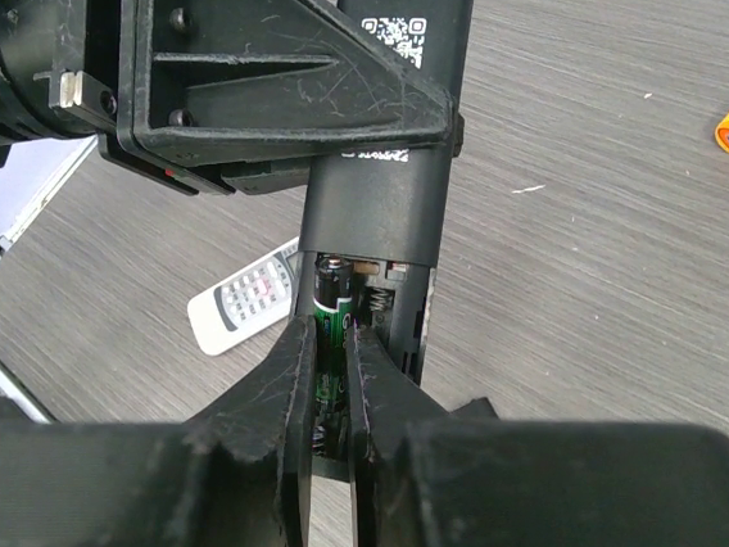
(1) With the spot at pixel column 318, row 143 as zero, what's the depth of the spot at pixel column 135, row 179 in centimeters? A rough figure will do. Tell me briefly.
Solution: 41 centimeters behind.
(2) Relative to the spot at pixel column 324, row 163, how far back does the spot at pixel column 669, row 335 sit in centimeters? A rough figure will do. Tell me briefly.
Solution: 22 centimeters, approximately.
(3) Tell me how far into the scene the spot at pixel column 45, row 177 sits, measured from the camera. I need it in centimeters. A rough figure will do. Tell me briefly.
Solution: Estimated at 59 centimeters.
